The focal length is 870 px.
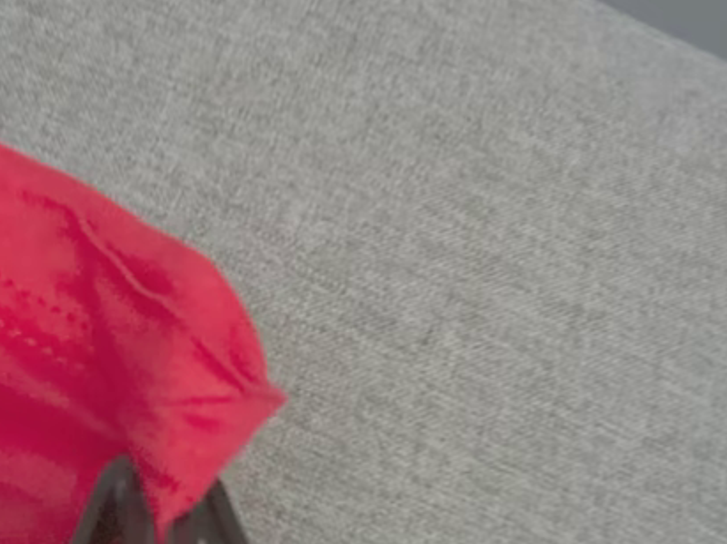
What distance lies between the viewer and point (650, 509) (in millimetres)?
166

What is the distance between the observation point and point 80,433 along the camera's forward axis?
0.421 ft

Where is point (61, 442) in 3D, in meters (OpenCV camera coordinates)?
(-0.046, 0.026, 0.128)

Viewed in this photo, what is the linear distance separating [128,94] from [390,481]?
0.08 m

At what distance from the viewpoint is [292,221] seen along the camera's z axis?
0.16 m

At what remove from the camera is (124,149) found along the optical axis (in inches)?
6.03

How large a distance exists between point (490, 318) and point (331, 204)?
0.115 ft

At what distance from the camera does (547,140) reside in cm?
18.7

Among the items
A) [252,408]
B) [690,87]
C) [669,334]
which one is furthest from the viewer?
[690,87]

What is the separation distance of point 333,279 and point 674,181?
7.5 centimetres

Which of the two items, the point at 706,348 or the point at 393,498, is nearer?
the point at 393,498

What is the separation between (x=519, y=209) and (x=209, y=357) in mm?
71

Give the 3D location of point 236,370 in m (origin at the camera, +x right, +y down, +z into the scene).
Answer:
(-0.020, 0.015, 0.137)

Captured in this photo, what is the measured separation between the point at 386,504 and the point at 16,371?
0.07m

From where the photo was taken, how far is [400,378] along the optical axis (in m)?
0.16

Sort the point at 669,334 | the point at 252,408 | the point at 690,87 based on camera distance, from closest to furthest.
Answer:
the point at 252,408 → the point at 669,334 → the point at 690,87

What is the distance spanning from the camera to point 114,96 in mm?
156

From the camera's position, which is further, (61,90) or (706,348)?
(706,348)

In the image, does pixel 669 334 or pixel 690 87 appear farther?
pixel 690 87

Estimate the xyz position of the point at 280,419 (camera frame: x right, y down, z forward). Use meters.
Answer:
(-0.014, 0.025, 0.147)

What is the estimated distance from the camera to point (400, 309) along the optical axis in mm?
162

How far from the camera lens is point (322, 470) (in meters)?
0.15

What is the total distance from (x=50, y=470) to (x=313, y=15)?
0.10 meters
